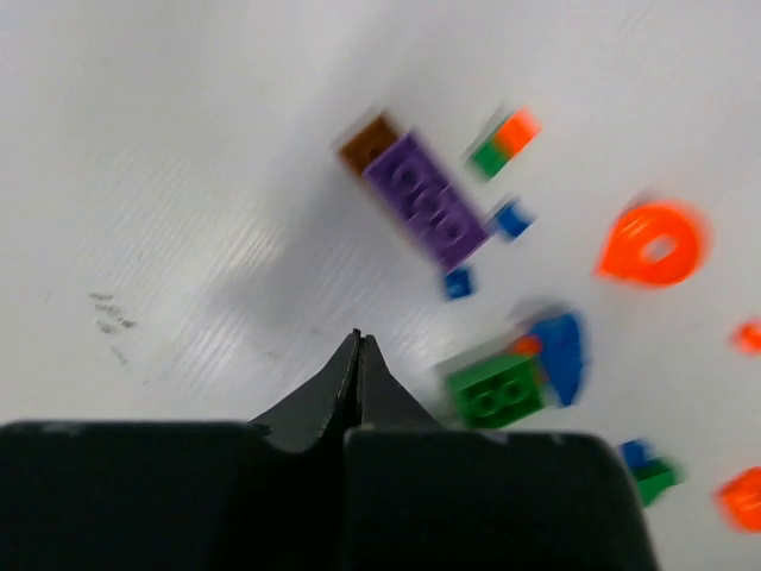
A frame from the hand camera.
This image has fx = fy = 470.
So how far is the green brick at [495, 391] from the purple brick at [406, 175]?
Answer:
125 millimetres
Determine the physical width of the purple brick at [406, 175].
Answer:
29 millimetres
Width across the green brick at [495, 391], please.
Answer:
47 millimetres
